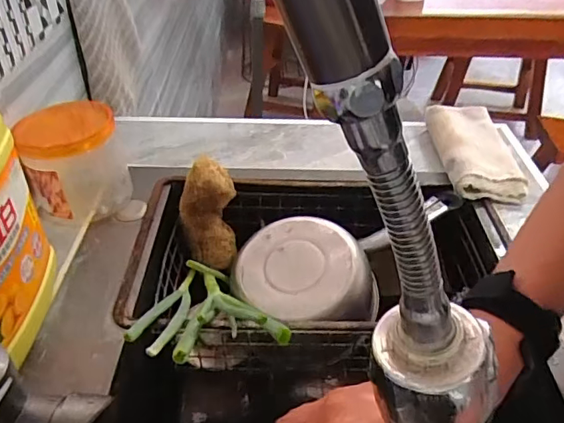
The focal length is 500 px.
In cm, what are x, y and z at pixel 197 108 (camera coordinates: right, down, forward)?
(-29.6, -35.8, 175.4)

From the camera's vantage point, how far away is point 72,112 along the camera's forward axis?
0.55 metres

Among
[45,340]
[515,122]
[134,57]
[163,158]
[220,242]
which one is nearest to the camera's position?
[45,340]

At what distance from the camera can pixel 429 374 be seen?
191 mm

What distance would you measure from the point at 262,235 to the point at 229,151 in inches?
6.94

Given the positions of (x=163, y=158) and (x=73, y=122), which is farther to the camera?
(x=163, y=158)

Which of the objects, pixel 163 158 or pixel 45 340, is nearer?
pixel 45 340

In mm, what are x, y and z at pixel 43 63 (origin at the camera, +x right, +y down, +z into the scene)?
(-274, -170, 576)

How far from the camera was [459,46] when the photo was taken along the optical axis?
1.25 m

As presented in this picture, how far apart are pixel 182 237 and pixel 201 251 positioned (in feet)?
0.09

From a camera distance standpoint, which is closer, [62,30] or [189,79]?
[62,30]

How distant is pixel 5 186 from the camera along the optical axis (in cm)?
36.3

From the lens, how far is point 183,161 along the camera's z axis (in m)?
0.64

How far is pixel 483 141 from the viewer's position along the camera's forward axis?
65.4 centimetres

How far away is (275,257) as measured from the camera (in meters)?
0.51

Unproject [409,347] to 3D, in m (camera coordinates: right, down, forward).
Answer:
(0.049, 0.052, 0.193)

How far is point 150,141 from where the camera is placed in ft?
2.24

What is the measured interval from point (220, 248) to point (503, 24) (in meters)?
1.00

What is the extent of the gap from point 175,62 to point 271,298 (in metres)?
1.25

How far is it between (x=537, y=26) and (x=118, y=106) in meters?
1.03

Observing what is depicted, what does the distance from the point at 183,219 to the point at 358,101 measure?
0.46 metres

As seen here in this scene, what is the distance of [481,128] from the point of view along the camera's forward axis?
2.260ft

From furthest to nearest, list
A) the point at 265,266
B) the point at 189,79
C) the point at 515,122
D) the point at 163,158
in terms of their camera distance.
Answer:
1. the point at 515,122
2. the point at 189,79
3. the point at 163,158
4. the point at 265,266
